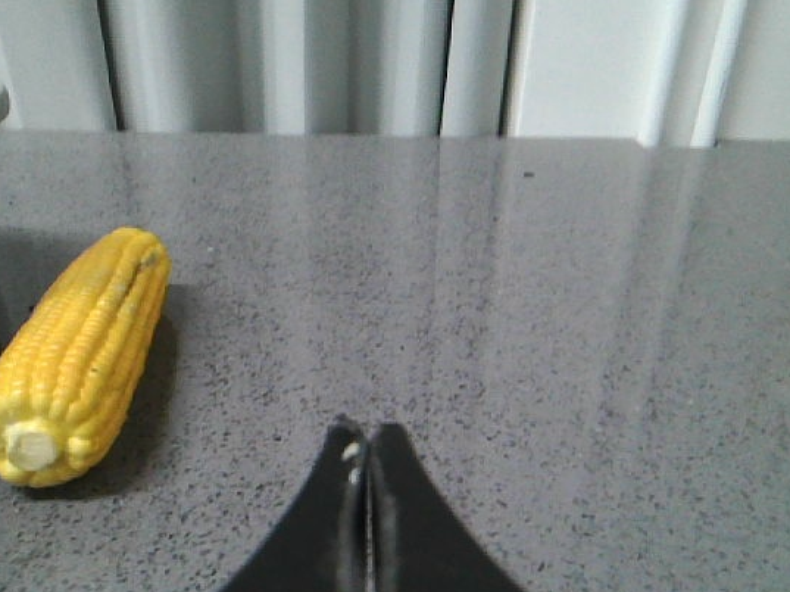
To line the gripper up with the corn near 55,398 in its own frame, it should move 10.1 cm left and 4.9 cm down.
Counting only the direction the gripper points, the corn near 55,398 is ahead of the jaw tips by 11.1 cm.
